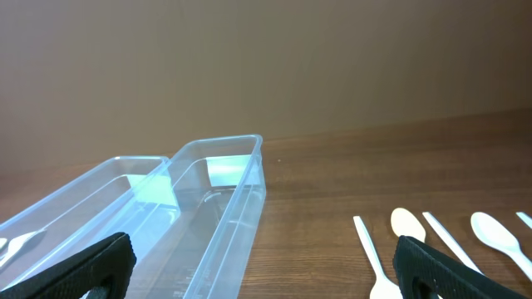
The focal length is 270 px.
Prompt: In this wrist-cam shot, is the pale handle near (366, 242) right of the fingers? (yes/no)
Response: yes

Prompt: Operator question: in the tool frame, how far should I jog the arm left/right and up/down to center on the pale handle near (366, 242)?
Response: right 12.2cm, down 16.2cm

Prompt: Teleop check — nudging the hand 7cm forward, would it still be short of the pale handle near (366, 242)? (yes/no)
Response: yes

